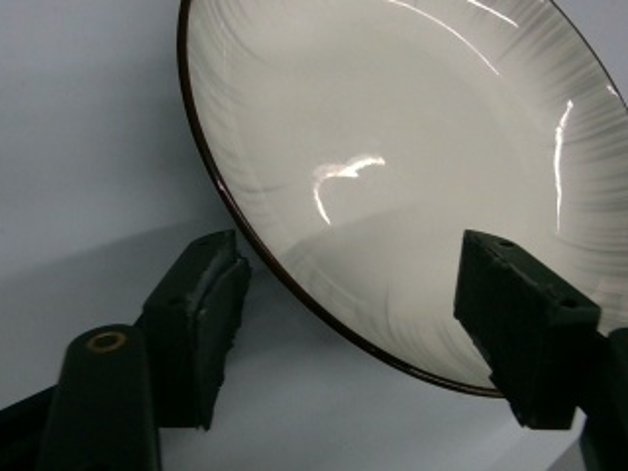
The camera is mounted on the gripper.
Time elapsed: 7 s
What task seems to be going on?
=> The gripper seems to be about to grasp the plate by its edge.
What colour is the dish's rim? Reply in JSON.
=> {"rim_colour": "dark brown"}
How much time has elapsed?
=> 7 seconds have elapsed.
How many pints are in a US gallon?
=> There are 8 US pints in a US gallon.
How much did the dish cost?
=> Can't tell from the photo.
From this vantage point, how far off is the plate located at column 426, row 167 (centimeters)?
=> around 17 centimetres
